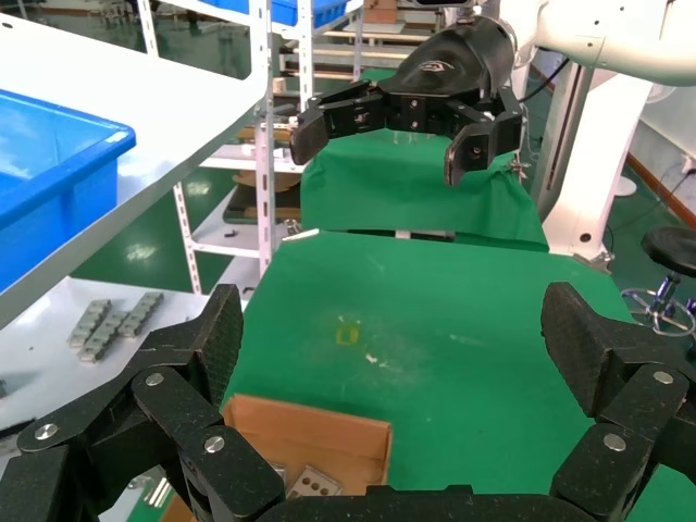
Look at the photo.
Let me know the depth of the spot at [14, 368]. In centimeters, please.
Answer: 75.1
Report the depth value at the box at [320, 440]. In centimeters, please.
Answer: 51.1
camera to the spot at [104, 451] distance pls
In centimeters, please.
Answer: 9.6
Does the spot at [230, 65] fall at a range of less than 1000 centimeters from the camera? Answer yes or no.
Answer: yes
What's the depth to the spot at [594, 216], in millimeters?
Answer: 1939
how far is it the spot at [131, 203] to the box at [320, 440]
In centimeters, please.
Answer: 30.7
